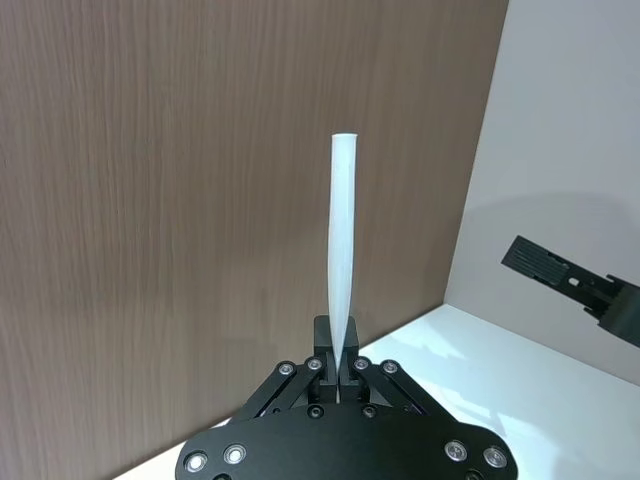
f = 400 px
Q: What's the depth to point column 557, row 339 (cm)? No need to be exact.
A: approx. 66 cm
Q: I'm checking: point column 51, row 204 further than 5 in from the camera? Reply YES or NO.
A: YES
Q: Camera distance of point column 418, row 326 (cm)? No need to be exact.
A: approx. 69 cm
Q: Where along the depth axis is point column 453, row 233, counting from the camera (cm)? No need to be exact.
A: approx. 72 cm
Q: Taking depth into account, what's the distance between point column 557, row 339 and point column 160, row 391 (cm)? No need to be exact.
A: approx. 63 cm
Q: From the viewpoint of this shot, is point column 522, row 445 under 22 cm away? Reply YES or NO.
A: NO
